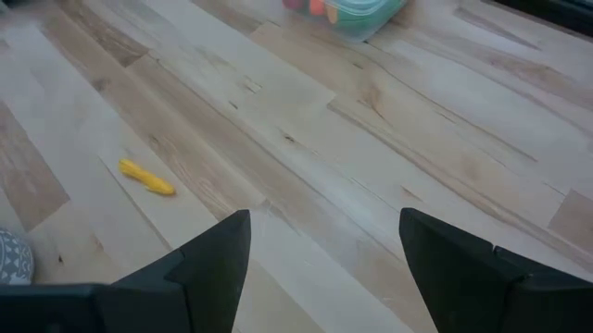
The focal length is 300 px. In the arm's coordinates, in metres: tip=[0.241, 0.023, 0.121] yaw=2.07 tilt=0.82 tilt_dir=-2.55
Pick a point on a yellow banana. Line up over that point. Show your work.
Yellow banana: at (131, 169)
Going straight down, the gripper lands at: (328, 272)
Offset right in the picture ≈ -0.189 m
Offset up in the picture ≈ 0.096 m
Picture right, in the arm's axes = (cos(yaw), sin(yaw)) = (cos(2.07), sin(2.07)) = (-0.479, 0.878)
Picture up, in the arm's axes = (-sin(yaw), cos(yaw)) = (-0.878, -0.479)
Move = offset right * picture right + offset up * picture up = -0.189 * (-0.479, 0.878) + 0.096 * (-0.878, -0.479) = (0.006, -0.212) m
New position = tip + move = (0.241, 0.023) + (0.006, -0.212) = (0.247, -0.189) m
Length of the move = sqrt(0.006^2 + (-0.212)^2) = 0.212 m
Lined up before the move (within 0.02 m)? 0.212 >= 0.02, so no
